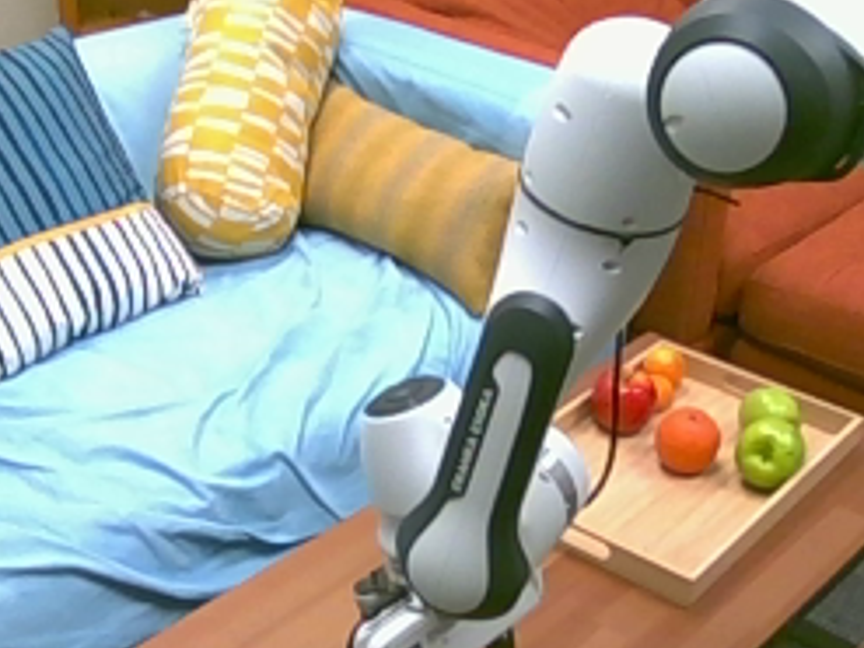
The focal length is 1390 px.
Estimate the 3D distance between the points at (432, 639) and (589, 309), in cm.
36.3
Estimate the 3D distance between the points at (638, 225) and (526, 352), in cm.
10.6
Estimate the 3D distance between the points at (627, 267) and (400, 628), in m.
0.370
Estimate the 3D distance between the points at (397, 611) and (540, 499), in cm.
18.7
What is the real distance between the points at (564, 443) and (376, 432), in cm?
14.5
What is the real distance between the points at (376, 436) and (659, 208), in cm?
29.7
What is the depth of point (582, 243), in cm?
88.6
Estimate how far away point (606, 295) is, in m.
0.898
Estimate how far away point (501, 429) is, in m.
0.929
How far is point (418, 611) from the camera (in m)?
1.132
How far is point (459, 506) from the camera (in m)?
0.963
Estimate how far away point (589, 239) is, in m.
0.884
